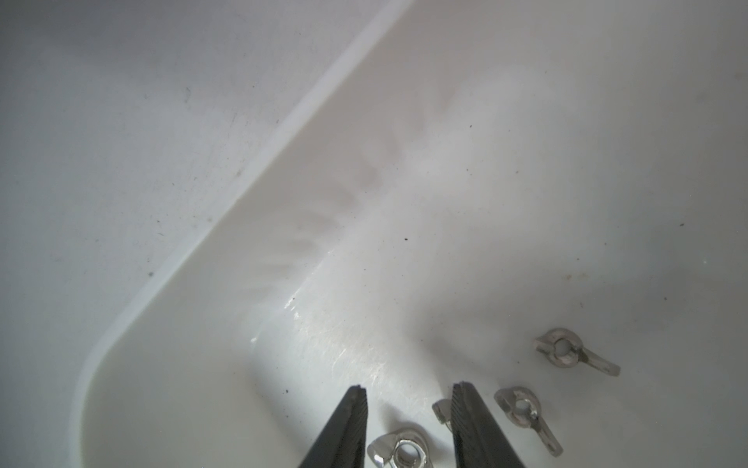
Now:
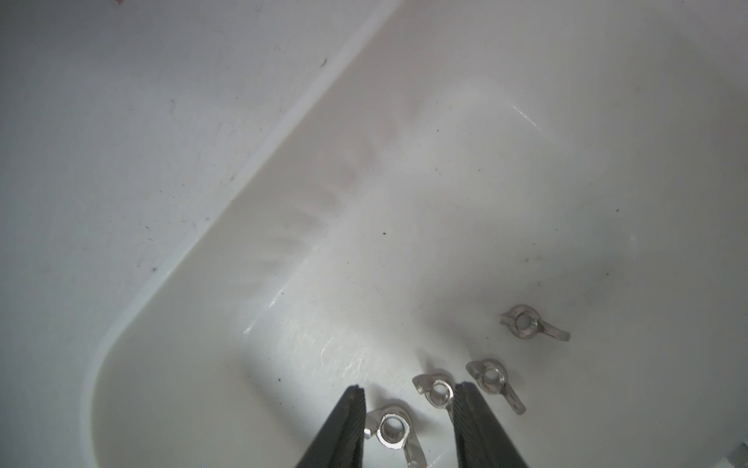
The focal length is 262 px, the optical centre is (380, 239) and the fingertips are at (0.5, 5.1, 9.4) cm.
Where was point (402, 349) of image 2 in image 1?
[420, 368]
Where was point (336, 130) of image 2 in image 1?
[357, 123]
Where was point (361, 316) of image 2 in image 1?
[378, 329]
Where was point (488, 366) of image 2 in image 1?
[518, 395]
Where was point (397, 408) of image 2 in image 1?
[413, 432]
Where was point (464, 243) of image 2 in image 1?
[496, 254]
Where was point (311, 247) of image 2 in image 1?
[326, 250]
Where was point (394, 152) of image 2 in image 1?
[420, 148]
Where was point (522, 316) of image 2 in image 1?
[561, 341]
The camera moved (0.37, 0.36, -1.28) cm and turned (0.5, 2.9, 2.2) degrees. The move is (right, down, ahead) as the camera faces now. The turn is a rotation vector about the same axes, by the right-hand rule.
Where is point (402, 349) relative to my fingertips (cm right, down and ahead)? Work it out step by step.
Same point in image 1: (420, 368)
Lens distortion: small
With the camera's turn undone = (420, 368) rotated by (-0.5, -2.9, -2.2) degrees = (412, 369)
Disparity in y = 369 - 349 = 20 px
Pixels from centre = 369 - 239 = 130 px
Depth = (focal length · move down - pixels from centre · move ahead) / disparity = (262 · 0.36 - 130 · (-1.28)) / 20 = (94.32 - (-166.4)) / 20 = 260.72 / 20 = 13.0 cm
Right of the camera ≈ 1.1 cm
Down from the camera ≈ 5.1 cm
From the fingertips = (right, down, depth) - fingertips = (1.1, 5.1, 13.0) - (0.5, 5.1, 9.4) = (0.6, 0.0, 3.6) cm
Would closing now pinch that exact spot? no
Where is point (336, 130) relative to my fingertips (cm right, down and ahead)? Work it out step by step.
Same point in image 1: (357, 123)
Lens distortion: small
With the camera's turn undone = (357, 123) rotated by (-0.5, -2.9, -2.2) degrees = (339, 126)
Disparity in y = 126 - 130 = -4 px, too small to triangulate
Depth ≈ 13.7 cm
Right of the camera ≈ -2.3 cm
Down from the camera ≈ -5.3 cm
From the fingertips = (right, down, depth) - fingertips = (-2.3, -5.3, 13.7) - (0.5, 5.1, 9.4) = (-2.8, -10.4, 4.3) cm
Would closing now pinch that exact spot? no
